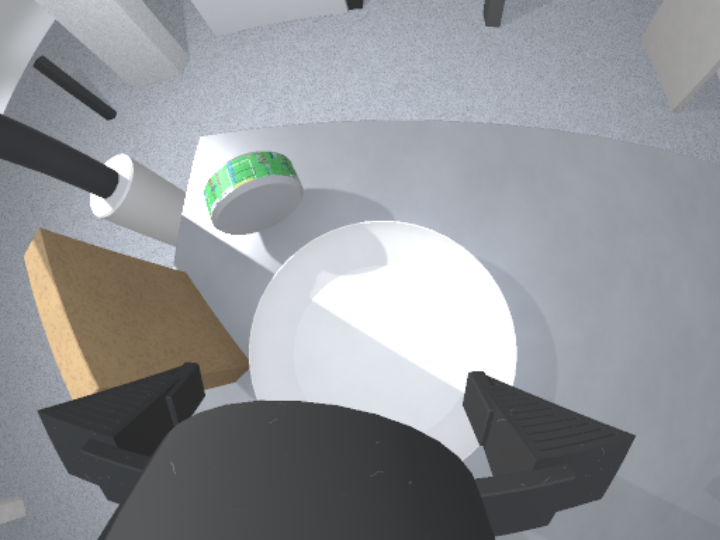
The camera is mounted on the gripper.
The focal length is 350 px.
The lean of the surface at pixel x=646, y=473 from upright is 90°.
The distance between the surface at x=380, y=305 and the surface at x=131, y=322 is 7.7 inches.
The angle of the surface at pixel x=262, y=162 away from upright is 52°.
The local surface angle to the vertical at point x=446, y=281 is 62°.
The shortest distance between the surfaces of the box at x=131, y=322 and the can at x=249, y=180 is 2.7 inches.
